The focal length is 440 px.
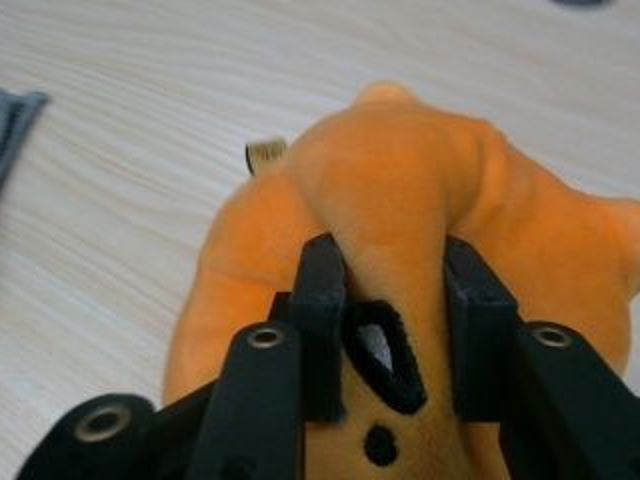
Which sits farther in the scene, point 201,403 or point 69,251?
point 69,251

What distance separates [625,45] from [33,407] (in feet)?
1.136

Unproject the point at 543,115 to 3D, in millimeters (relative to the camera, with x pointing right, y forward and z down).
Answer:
(117, 221, -66)

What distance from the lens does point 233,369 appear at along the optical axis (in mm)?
64

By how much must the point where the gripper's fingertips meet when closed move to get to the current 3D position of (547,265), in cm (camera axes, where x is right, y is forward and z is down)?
(4.6, 0.2, -0.2)

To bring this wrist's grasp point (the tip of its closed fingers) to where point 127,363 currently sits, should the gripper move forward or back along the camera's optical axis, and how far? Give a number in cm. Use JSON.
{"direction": "forward", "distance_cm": 7.7}

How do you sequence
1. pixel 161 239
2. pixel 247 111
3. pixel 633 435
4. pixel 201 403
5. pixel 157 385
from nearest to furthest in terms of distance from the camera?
pixel 633 435 → pixel 201 403 → pixel 157 385 → pixel 161 239 → pixel 247 111

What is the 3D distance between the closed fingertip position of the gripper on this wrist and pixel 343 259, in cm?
2.2

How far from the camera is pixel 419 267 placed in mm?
88

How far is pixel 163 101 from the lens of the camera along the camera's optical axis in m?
0.257

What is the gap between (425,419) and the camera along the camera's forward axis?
7.9cm

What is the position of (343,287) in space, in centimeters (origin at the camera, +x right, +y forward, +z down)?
(0.4, 8.1, 0.9)

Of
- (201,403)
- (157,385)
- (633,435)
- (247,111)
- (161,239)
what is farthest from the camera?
(247,111)

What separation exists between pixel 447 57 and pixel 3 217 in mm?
255

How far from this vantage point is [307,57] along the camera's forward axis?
260 millimetres

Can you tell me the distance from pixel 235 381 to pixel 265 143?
0.184m

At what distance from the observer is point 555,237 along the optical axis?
0.119 metres

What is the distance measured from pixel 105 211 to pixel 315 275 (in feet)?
0.587

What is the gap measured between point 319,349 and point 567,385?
1.54 inches

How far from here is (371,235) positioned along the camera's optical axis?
0.300 ft

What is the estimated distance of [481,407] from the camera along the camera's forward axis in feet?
0.252

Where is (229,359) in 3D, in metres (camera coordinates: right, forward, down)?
(-0.014, 0.066, 0.018)

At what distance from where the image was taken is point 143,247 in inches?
8.41

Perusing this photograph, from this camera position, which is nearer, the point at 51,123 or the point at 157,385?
the point at 157,385

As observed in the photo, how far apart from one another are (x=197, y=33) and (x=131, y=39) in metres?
0.043

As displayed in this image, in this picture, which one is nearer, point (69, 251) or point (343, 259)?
point (343, 259)

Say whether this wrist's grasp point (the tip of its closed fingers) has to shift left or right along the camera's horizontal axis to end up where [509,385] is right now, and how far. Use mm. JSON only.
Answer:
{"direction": "right", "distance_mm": 17}
